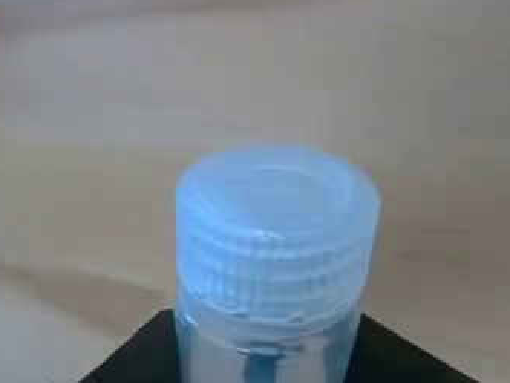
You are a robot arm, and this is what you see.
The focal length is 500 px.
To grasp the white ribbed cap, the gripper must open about 3 cm.
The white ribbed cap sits 7 cm from the camera.
